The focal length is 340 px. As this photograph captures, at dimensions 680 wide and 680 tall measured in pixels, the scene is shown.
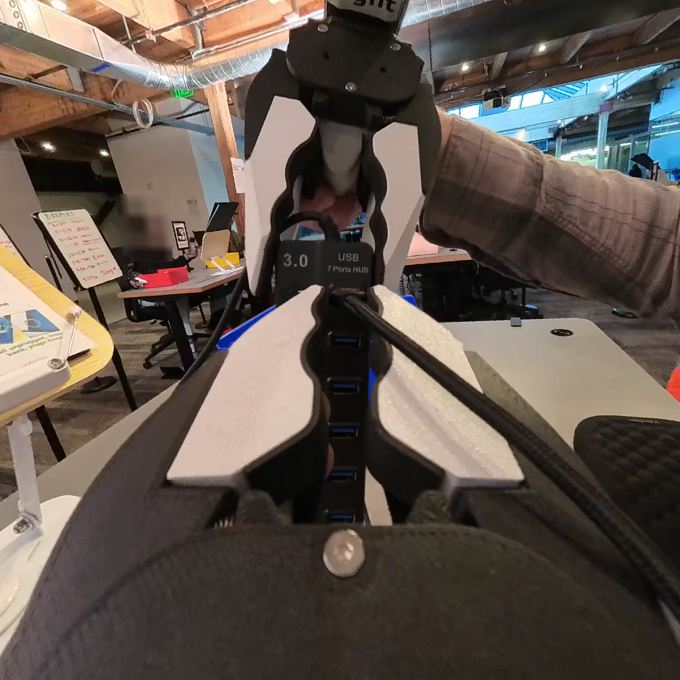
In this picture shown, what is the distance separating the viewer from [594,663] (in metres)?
0.042

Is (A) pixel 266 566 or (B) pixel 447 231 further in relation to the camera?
(B) pixel 447 231

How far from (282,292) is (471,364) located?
0.318 ft

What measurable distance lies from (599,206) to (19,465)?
0.544 metres

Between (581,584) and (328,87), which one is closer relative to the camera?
(581,584)

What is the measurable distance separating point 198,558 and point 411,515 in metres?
0.033

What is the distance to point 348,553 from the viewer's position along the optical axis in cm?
5.3

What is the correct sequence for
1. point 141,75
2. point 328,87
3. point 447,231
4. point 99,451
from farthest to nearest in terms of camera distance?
point 141,75
point 99,451
point 447,231
point 328,87

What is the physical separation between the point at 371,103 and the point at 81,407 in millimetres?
3042

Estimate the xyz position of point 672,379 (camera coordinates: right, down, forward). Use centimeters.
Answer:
(113.2, 13.0, 113.3)

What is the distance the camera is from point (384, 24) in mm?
174

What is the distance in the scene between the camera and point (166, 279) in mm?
2443

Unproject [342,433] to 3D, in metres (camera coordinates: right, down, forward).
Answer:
(0.001, 0.040, 0.149)

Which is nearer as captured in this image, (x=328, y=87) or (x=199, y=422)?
(x=199, y=422)

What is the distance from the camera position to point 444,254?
1.686m

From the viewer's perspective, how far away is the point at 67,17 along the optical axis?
2.659m

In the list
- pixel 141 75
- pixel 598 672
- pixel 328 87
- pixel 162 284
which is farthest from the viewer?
pixel 141 75

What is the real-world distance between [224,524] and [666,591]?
6.7cm

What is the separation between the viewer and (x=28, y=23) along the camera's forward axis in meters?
2.397

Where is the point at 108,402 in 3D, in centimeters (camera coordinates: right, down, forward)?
(-165.3, 43.3, 248.8)

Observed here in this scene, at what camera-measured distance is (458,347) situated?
0.094m

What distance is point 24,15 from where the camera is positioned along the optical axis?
2371mm

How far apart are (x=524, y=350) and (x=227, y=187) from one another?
4724 millimetres
